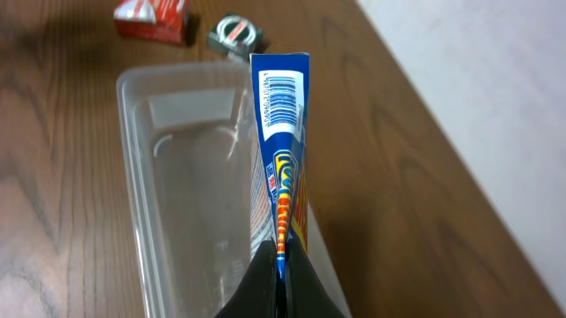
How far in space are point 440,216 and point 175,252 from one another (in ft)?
1.100

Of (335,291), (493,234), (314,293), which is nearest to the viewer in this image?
(314,293)

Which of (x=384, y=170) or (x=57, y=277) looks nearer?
(x=57, y=277)

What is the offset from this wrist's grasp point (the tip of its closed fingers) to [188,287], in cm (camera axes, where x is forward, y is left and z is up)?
(18.3, 8.9, -9.2)

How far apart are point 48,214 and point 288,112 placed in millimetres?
291

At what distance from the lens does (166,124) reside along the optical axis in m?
0.334

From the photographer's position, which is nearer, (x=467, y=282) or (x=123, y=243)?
(x=123, y=243)

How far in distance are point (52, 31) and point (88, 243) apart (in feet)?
0.939

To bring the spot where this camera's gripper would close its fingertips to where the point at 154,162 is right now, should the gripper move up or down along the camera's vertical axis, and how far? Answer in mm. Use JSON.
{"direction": "up", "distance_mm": 30}

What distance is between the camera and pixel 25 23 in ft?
1.195

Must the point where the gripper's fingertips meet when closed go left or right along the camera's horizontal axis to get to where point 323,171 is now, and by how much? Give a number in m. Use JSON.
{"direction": "right", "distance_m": 0.056}

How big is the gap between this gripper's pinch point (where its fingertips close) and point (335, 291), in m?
0.154

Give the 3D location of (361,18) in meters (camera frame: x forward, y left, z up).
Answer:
(0.539, -0.153, 0.264)

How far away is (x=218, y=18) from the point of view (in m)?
0.449

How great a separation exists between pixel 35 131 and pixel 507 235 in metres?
0.603

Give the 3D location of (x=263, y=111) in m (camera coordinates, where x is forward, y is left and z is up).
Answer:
(0.116, 0.007, 0.019)

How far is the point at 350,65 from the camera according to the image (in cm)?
47.3

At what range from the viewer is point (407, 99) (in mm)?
470

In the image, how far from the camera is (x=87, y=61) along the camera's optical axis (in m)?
0.361

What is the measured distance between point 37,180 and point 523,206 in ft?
1.881

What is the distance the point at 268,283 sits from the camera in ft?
0.215

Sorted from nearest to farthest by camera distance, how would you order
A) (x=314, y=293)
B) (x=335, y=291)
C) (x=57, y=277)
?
(x=314, y=293)
(x=335, y=291)
(x=57, y=277)

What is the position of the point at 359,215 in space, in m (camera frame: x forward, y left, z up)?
(0.356, -0.098, -0.072)

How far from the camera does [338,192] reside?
1.192ft

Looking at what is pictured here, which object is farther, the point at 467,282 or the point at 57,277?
the point at 467,282

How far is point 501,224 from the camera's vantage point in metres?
0.400

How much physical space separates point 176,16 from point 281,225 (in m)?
0.384
